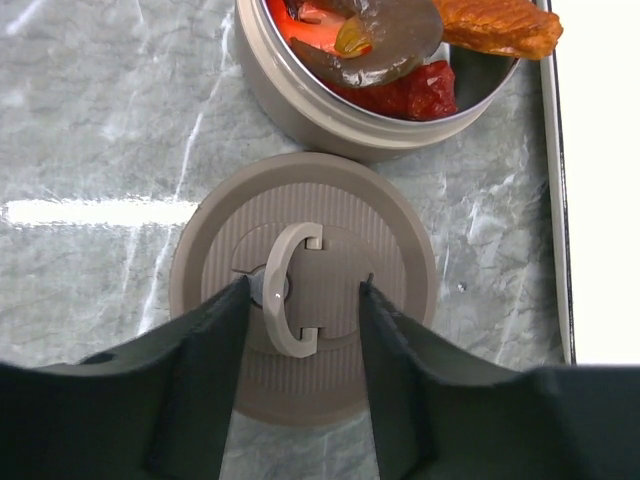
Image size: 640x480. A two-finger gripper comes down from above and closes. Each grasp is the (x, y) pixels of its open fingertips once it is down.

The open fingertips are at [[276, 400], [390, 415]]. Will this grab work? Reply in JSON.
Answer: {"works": false, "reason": "misses"}

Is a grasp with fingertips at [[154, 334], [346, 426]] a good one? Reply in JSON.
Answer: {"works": false, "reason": "misses"}

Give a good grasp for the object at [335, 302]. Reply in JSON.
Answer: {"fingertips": [[227, 219], [400, 326]]}

